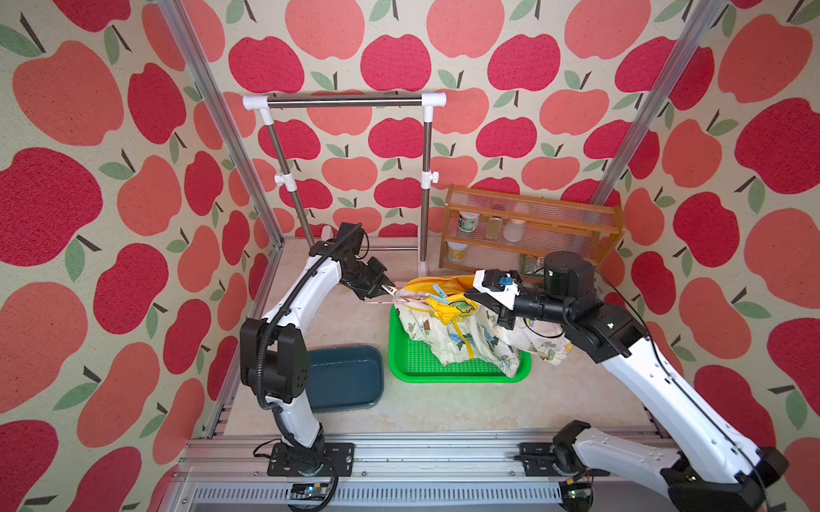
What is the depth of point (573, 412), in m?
0.83
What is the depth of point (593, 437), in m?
0.62
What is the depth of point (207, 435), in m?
0.83
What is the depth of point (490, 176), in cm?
108.3
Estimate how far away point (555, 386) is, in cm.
87.4
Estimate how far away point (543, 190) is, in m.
1.11
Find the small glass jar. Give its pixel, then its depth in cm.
(494, 222), 97.0 cm
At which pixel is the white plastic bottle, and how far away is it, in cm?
(513, 228), 100.4 cm
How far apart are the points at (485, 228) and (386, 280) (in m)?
0.40
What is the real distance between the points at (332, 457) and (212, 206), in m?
0.73
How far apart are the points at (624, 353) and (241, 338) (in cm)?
55.9
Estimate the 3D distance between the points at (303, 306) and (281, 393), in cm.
13.7
